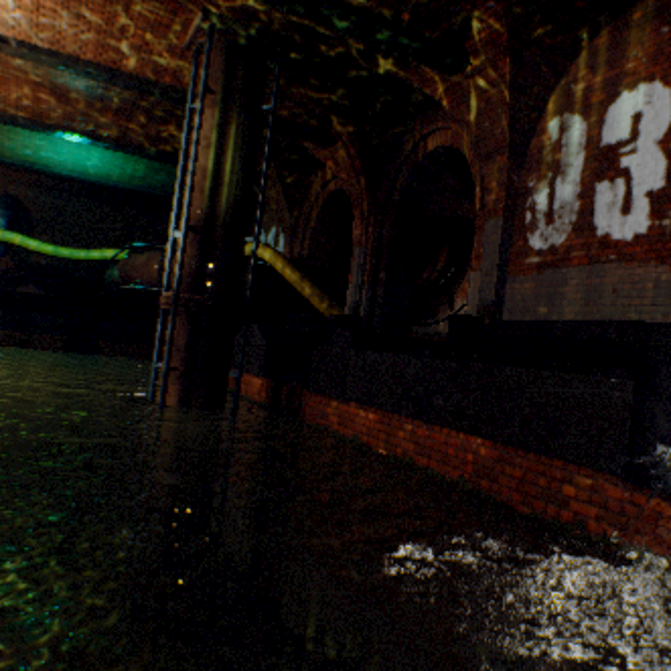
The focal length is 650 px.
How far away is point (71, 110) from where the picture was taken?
15898 millimetres

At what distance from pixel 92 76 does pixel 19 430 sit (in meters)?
14.8

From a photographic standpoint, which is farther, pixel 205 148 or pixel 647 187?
pixel 205 148

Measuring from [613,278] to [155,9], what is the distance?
795 cm

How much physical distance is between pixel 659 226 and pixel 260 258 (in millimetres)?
11476

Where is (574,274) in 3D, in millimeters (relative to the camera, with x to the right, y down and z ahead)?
(3218, -814, 8222)

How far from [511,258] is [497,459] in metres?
4.59

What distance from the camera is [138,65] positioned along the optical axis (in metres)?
12.1

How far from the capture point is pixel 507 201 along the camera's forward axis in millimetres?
9540

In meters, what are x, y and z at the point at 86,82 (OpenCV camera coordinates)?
(-4.87, -5.14, 14.19)

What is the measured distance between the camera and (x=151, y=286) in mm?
16957

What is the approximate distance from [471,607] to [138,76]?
1077cm

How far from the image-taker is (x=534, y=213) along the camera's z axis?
9.16 meters

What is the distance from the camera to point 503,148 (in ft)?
31.1

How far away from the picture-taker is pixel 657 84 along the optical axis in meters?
7.26

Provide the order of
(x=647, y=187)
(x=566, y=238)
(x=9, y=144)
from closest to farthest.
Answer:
(x=647, y=187), (x=566, y=238), (x=9, y=144)

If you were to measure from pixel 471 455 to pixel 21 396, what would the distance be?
20854mm

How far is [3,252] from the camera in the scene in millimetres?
21173

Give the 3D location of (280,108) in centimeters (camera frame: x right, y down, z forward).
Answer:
(-94, -444, 1304)

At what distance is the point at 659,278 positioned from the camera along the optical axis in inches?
272

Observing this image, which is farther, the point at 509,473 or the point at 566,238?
the point at 566,238

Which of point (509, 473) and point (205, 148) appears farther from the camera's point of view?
point (205, 148)

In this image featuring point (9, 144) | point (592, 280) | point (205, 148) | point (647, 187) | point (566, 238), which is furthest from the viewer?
point (9, 144)
